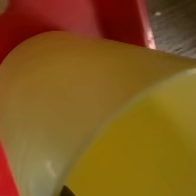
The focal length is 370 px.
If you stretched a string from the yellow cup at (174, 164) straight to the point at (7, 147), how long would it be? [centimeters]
6.1
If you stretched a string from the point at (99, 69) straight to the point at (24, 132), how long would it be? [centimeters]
2.9
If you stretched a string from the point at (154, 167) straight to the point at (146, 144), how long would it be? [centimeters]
1.0
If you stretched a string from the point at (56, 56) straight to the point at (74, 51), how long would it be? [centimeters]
0.6
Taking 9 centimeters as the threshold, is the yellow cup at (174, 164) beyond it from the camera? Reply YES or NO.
YES.
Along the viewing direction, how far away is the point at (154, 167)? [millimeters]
149
